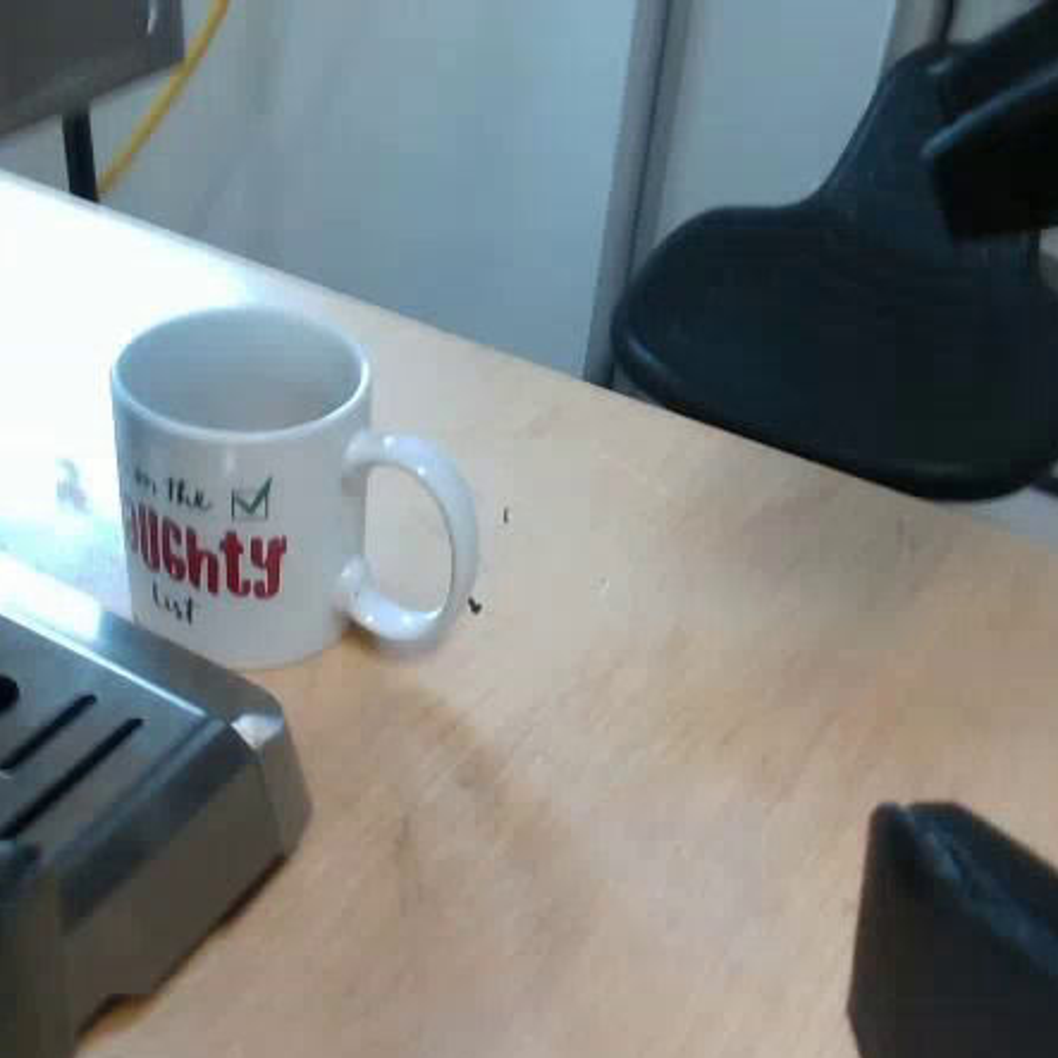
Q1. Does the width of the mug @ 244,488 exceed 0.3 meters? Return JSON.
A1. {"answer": false}

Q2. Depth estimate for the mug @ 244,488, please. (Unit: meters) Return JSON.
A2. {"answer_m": 0.427}

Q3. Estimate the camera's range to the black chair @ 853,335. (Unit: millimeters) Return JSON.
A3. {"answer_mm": 1056}

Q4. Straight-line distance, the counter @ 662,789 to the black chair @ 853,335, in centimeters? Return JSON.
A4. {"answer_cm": 69.8}

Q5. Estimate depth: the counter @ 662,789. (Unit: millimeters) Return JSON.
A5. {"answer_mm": 451}

